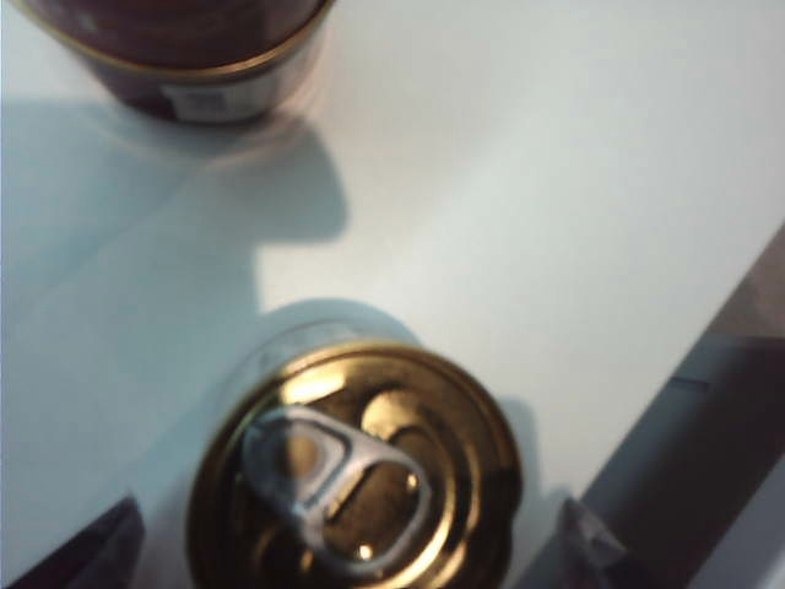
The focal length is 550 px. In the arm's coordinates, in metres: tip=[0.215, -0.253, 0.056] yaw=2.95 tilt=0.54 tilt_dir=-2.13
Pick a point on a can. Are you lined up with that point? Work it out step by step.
Can: at (361, 466)
Where the gripper would land: (348, 519)
Offset right in the picture ≈ 0.001 m
Offset up in the picture ≈ 0.012 m
Picture right, in the arm's axes = (cos(yaw), sin(yaw)) = (cos(2.95), sin(2.95)) = (-0.982, 0.190)
Picture up, in the arm's axes = (-sin(yaw), cos(yaw)) = (-0.190, -0.982)
Move = offset right × picture right + offset up × picture up = 0.001 × (-0.982, 0.190) + 0.012 × (-0.190, -0.982) = (-0.003, -0.012) m
Goal = tip + move = (0.215, -0.253) + (-0.003, -0.012) = (0.212, -0.265) m
Distance to move = √((-0.003)² + (-0.012)²) = 0.012 m
Lined up (within 0.02 m)? 0.012 < 0.02, so yes
